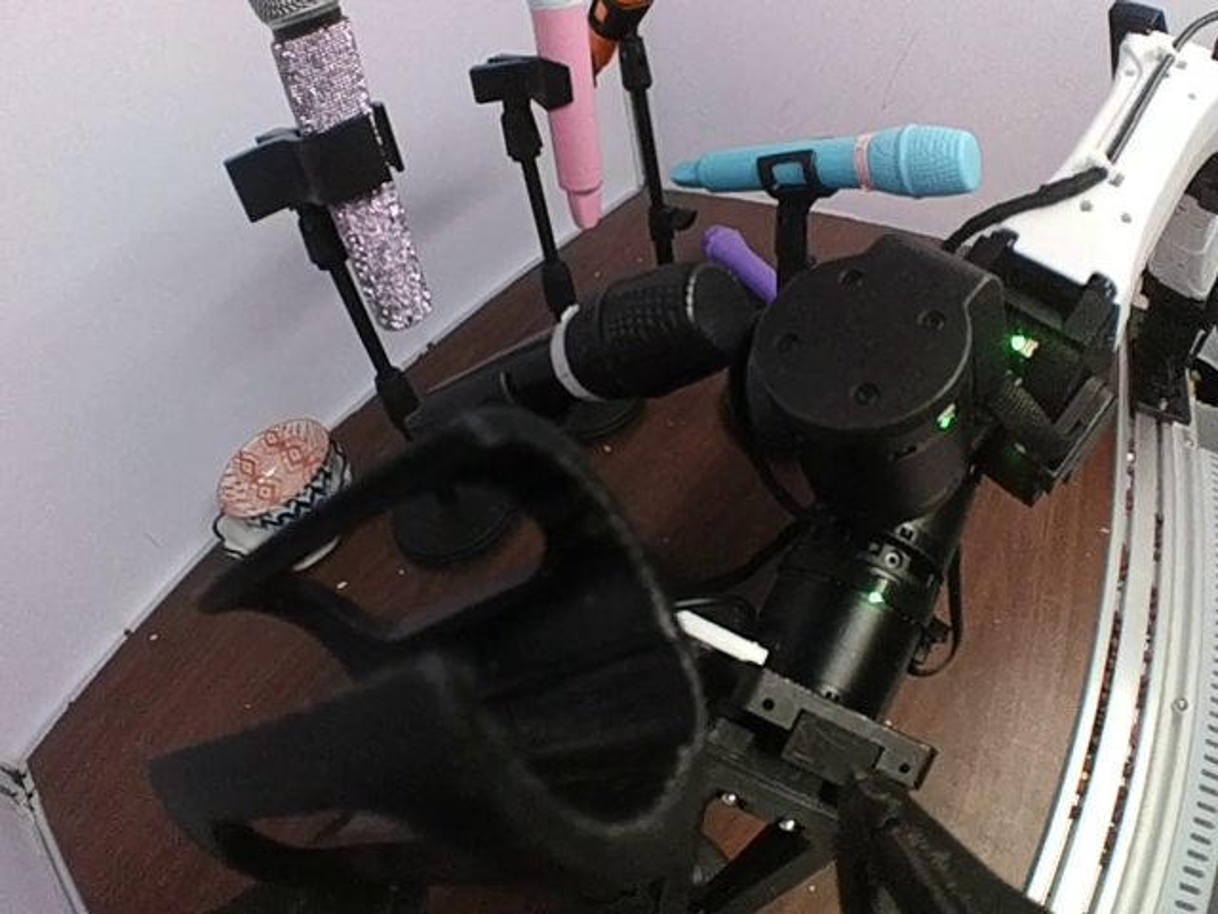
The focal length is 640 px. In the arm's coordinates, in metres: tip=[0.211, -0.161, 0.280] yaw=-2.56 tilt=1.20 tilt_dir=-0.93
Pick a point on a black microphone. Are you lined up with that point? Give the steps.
Black microphone: at (667, 328)
Where the gripper would land if lowered straight down: (689, 894)
Gap right in the picture ≈ 0.009 m, ignoring height (the point only appears left of the landing spot because of the viewpoint)
Gap up in the picture ≈ 0.143 m
Picture right, in the arm's axes = (cos(yaw), sin(yaw)) = (cos(-2.56), sin(-2.56)) = (-0.836, -0.549)
Picture up, in the arm's axes = (-sin(yaw), cos(yaw)) = (0.549, -0.836)
Move = gap right · picture right + gap up · picture up = 0.009 · (-0.836, -0.549) + 0.143 · (0.549, -0.836) = (0.071, -0.124) m
New position = tip + move = (0.211, -0.161) + (0.071, -0.124) = (0.282, -0.285) m
Distance to move = √(0.071² + (-0.124)²) = 0.143 m
Lined up (within 0.02 m)? 0.143 ≥ 0.02, so no
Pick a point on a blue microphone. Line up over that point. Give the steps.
Blue microphone: at (903, 160)
Where the gripper would land if lowered straight down: (689, 894)
Gap right in the picture ≈ 0.152 m
Gap up in the picture ≈ 0.318 m
Picture right, in the arm's axes = (cos(yaw), sin(yaw)) = (cos(-2.56), sin(-2.56)) = (-0.836, -0.549)
Picture up, in the arm's axes = (-sin(yaw), cos(yaw)) = (0.549, -0.836)
Move = gap right · picture right + gap up · picture up = 0.152 · (-0.836, -0.549) + 0.318 · (0.549, -0.836) = (0.048, -0.349) m
New position = tip + move = (0.211, -0.161) + (0.048, -0.349) = (0.259, -0.510) m
Distance to move = √(0.048² + (-0.349)²) = 0.352 m
Lined up before the move (within 0.02 m)? 0.352 ≥ 0.02, so no
